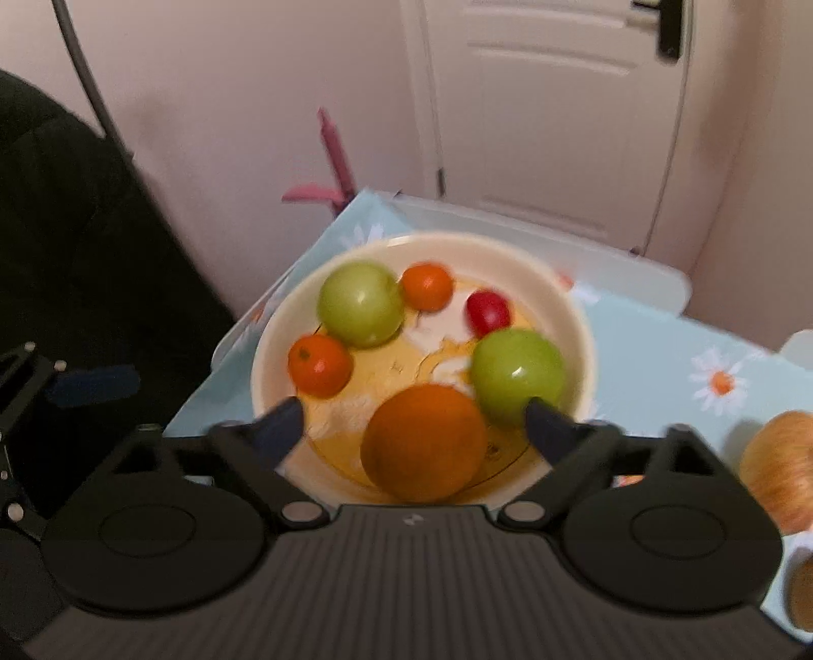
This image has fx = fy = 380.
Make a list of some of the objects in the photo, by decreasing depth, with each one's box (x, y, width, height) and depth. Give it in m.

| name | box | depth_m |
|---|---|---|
| white door | [425, 0, 263, 249] | 0.918 |
| pink plastic object | [282, 108, 75, 108] | 0.482 |
| orange fruit | [400, 262, 54, 50] | 0.245 |
| white round bowl | [251, 233, 346, 277] | 0.245 |
| red radish | [465, 290, 47, 49] | 0.230 |
| green apple | [318, 260, 86, 88] | 0.219 |
| orange fruit | [288, 334, 66, 65] | 0.211 |
| green apple | [470, 328, 96, 98] | 0.175 |

